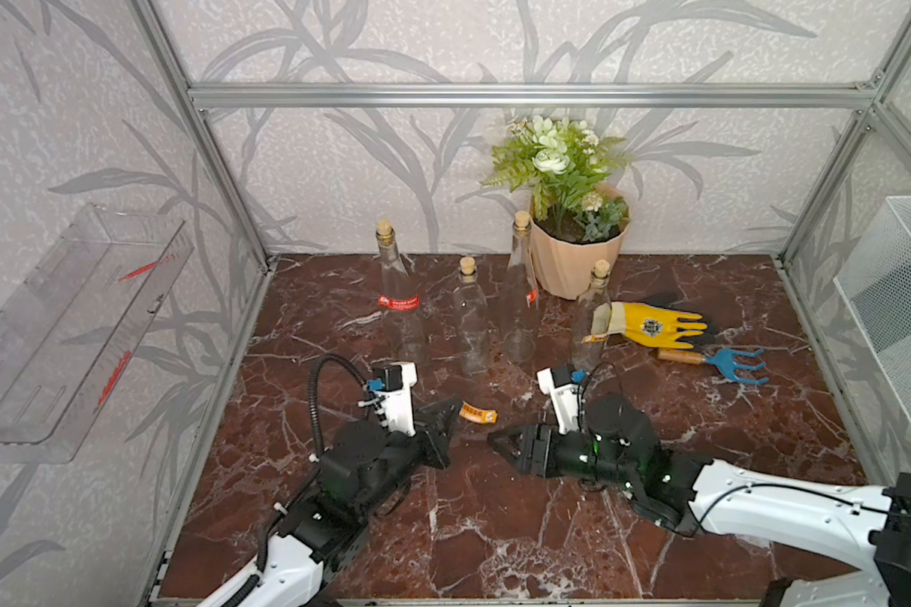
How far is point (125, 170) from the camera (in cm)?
83.6
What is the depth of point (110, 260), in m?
0.81
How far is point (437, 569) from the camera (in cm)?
82.2
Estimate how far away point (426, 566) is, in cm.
82.3
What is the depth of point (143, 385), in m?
0.88
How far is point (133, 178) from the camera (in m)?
0.86
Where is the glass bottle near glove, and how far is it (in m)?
(593, 309), 1.075 m
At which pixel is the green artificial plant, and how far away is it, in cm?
(563, 166), 95.8 cm
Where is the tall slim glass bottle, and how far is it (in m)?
(521, 309), 1.011 m
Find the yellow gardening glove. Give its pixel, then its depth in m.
(640, 323), 1.094 m
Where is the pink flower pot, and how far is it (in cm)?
(562, 268), 106.5 cm
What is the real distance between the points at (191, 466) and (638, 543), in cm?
77.0
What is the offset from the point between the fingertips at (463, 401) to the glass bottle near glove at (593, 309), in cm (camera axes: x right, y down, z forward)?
23.2, -12.7, 29.3
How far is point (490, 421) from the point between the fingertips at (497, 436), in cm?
3.3
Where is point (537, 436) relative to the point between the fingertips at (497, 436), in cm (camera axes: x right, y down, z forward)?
5.1, -1.8, -7.3
